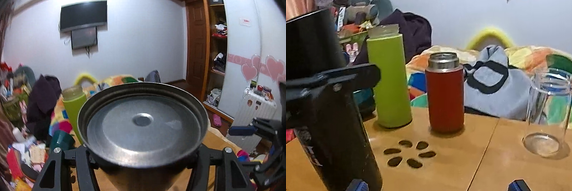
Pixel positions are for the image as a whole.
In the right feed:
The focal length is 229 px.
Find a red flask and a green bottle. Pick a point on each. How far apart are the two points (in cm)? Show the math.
Red flask: pixel (445, 95), depth ≈ 35.4 cm
Green bottle: pixel (389, 76), depth ≈ 37.1 cm
Difference in the image plane ≈ 9.8 cm
Depth difference = 37.1 - 35.4 = 1.7 cm
Straight-line distance = sqrt(difference in the image plane^2 + depth difference^2) = sqrt(9.8^2 + 1.7^2) = 9.9 cm
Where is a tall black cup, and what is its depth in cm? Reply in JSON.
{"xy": [346, 150], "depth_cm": 18.3}
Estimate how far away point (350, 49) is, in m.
1.25
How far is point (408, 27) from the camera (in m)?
1.06
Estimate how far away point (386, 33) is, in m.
0.34
